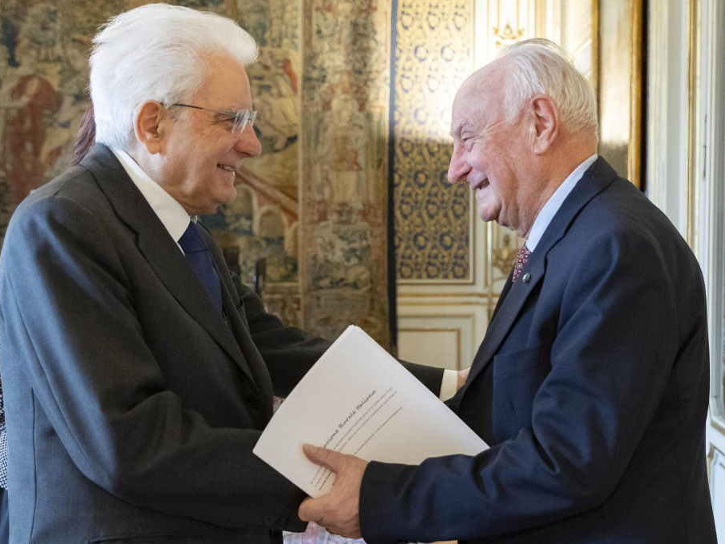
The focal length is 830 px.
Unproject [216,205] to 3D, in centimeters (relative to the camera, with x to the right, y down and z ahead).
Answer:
(-32, -15, 186)

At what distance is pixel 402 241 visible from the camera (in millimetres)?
7260

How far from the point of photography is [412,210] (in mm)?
7261

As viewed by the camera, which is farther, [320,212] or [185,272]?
[320,212]

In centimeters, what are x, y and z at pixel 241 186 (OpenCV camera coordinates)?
(-106, -75, 730)

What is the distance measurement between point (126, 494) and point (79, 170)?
0.62 meters

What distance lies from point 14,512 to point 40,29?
6.58 metres

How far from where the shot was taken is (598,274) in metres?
1.37

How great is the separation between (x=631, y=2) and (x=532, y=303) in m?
3.31

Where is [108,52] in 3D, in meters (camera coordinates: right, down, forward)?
(-0.50, -0.43, 1.65)

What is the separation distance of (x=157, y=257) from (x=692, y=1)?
3.02 meters

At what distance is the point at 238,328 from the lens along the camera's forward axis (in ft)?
5.71

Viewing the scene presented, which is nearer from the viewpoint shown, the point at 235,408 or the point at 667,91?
the point at 235,408

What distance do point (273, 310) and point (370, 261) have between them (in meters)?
0.96

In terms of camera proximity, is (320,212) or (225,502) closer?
(225,502)

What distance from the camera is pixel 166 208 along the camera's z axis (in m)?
1.72

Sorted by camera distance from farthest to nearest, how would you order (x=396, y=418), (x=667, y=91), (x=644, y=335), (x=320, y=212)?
(x=320, y=212), (x=667, y=91), (x=396, y=418), (x=644, y=335)

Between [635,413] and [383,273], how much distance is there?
5.87 metres

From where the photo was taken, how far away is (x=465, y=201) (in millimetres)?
7241

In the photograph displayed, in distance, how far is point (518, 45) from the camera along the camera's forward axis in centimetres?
166

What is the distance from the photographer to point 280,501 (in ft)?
5.03

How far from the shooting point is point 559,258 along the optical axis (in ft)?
4.91

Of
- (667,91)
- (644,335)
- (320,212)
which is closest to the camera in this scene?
(644,335)
